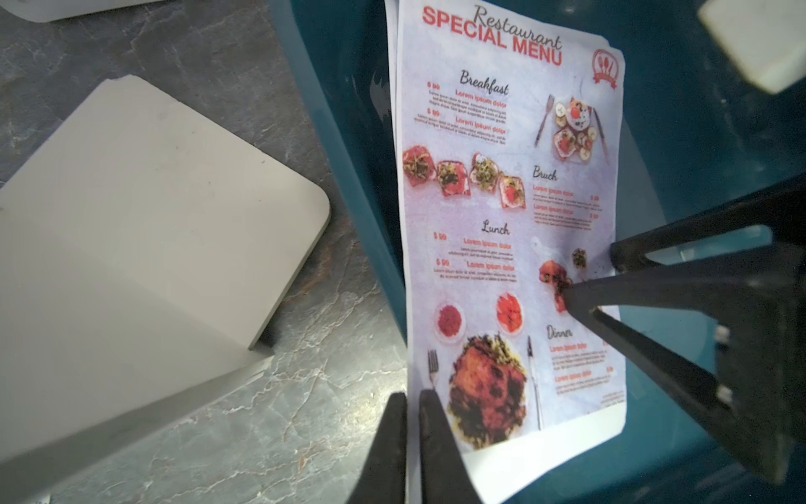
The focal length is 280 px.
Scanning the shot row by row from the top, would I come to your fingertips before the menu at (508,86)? No
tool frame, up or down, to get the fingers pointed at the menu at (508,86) Up
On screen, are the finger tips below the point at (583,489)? No
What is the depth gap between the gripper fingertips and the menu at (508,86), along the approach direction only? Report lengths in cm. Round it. ~10cm
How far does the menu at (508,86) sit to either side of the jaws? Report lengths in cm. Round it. Right 5cm
